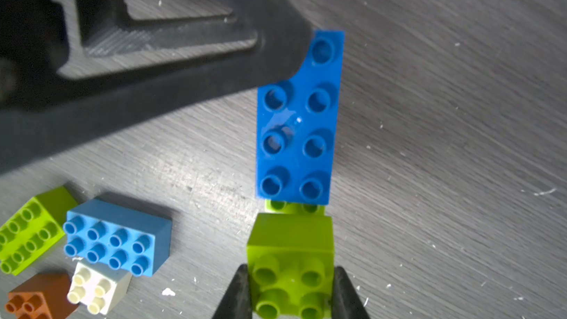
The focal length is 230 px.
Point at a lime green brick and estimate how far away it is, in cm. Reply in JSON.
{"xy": [291, 240], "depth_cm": 8.2}
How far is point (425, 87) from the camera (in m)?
0.136
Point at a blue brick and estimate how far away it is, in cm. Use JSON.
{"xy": [298, 103], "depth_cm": 8.5}
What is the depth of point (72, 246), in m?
0.162
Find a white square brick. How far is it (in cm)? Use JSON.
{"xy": [99, 285], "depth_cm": 16.4}
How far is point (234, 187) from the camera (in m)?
0.161
